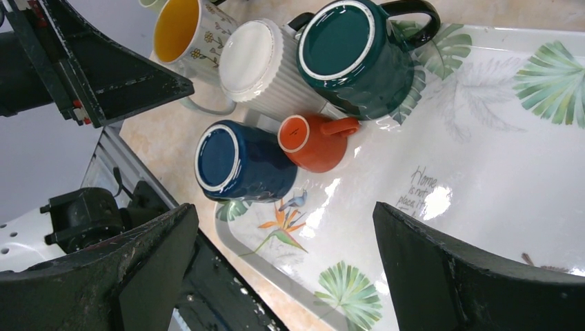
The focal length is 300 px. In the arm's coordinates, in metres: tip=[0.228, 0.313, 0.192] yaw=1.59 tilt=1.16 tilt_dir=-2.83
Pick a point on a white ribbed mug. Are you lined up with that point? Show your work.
White ribbed mug: at (263, 83)
Spot straight below the gripper: (384, 218)
Offset right in the image ≈ -0.074 m
Offset up in the image ≈ 0.120 m
Image right, in the arm's axes = (cos(yaw), sin(yaw)) = (cos(1.59), sin(1.59)) = (-0.019, 1.000)
Image up, in the arm's axes = (-sin(yaw), cos(yaw)) = (-1.000, -0.019)
Move = offset right · image right + offset up · image up = -0.074 · (-0.019, 1.000) + 0.120 · (-1.000, -0.019) = (-0.119, -0.076) m
Goal = tip + move = (0.228, 0.313) + (-0.119, -0.076) = (0.109, 0.237) m
Length of the move = √((-0.119)² + (-0.076)²) = 0.141 m
Lined up (within 0.02 m)? 0.141 ≥ 0.02, so no
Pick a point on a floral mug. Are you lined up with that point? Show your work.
Floral mug: at (200, 18)
Spot straight below the gripper: (384, 218)
Offset right in the image ≈ -0.142 m
Offset up in the image ≈ 0.203 m
Image right, in the arm's axes = (cos(yaw), sin(yaw)) = (cos(1.59), sin(1.59)) = (-0.019, 1.000)
Image up, in the arm's axes = (-sin(yaw), cos(yaw)) = (-1.000, -0.019)
Move = offset right · image right + offset up · image up = -0.142 · (-0.019, 1.000) + 0.203 · (-1.000, -0.019) = (-0.200, -0.146) m
Goal = tip + move = (0.228, 0.313) + (-0.200, -0.146) = (0.028, 0.167) m
Length of the move = √((-0.200)² + (-0.146)²) = 0.248 m
Lined up (within 0.02 m)? 0.248 ≥ 0.02, so no
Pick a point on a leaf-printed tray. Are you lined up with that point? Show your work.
Leaf-printed tray: at (476, 167)
Spot straight below the gripper: (384, 218)
Offset right in the image ≈ 0.082 m
Offset up in the image ≈ 0.041 m
Image right, in the arm's axes = (cos(yaw), sin(yaw)) = (cos(1.59), sin(1.59)) = (-0.019, 1.000)
Image up, in the arm's axes = (-sin(yaw), cos(yaw)) = (-1.000, -0.019)
Move = offset right · image right + offset up · image up = 0.082 · (-0.019, 1.000) + 0.041 · (-1.000, -0.019) = (-0.043, 0.081) m
Goal = tip + move = (0.228, 0.313) + (-0.043, 0.081) = (0.185, 0.394) m
Length of the move = √((-0.043)² + 0.081²) = 0.092 m
Lined up (within 0.02 m)? 0.092 ≥ 0.02, so no
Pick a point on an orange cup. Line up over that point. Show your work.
Orange cup: at (313, 134)
Spot straight below the gripper: (384, 218)
Offset right in the image ≈ -0.047 m
Offset up in the image ≈ 0.078 m
Image right, in the arm's axes = (cos(yaw), sin(yaw)) = (cos(1.59), sin(1.59)) = (-0.019, 1.000)
Image up, in the arm's axes = (-sin(yaw), cos(yaw)) = (-1.000, -0.019)
Move = offset right · image right + offset up · image up = -0.047 · (-0.019, 1.000) + 0.078 · (-1.000, -0.019) = (-0.077, -0.048) m
Goal = tip + move = (0.228, 0.313) + (-0.077, -0.048) = (0.151, 0.265) m
Length of the move = √((-0.077)² + (-0.048)²) = 0.091 m
Lined up before the move (within 0.02 m)? 0.091 ≥ 0.02, so no
